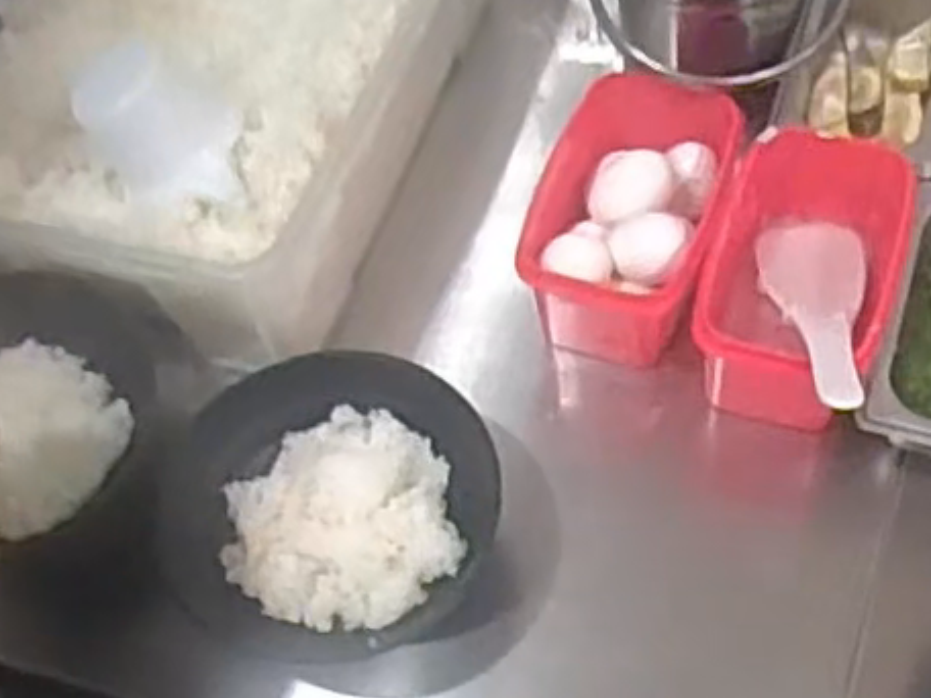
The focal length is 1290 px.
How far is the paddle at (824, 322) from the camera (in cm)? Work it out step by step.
Opposite edges: (823, 221), (823, 406)
Real span ≈ 10.5 cm
Apparent span = 406 - 221 = 185 px
Depth = focal length · real span / apparent span = 1290 · 10.5 / 185 = 73.2 cm
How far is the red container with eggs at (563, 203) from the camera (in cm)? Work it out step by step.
Opposite edges: (666, 79), (575, 355)
Real span ≈ 17.6 cm
Apparent span = √((666 - 575)² + (355 - 79)²) = 291 px
Depth = focal length · real span / apparent span = 1290 · 17.6 / 291 = 78.0 cm
